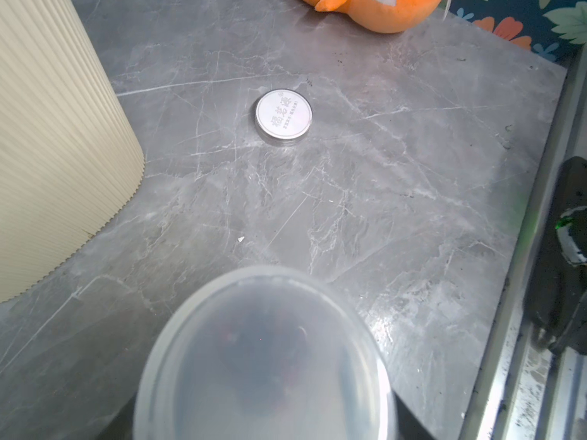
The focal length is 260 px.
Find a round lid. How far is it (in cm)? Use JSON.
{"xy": [282, 108], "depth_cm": 29.5}
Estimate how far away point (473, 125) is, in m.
0.320
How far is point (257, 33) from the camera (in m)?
0.357
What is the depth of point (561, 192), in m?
0.276
